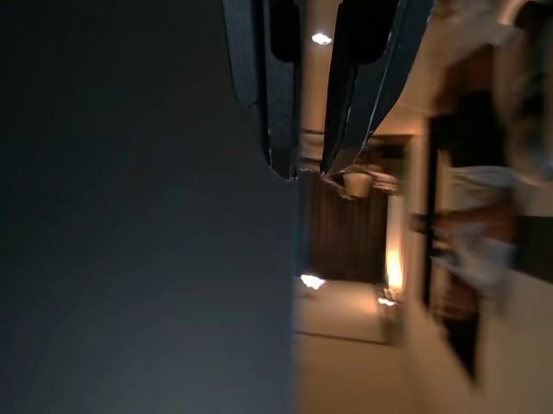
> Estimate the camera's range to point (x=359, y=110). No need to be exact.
78 mm
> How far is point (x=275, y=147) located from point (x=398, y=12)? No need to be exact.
40 mm
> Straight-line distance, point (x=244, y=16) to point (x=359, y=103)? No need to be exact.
30 mm
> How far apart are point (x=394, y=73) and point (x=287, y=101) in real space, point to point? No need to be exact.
23 mm
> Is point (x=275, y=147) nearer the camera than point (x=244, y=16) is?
No
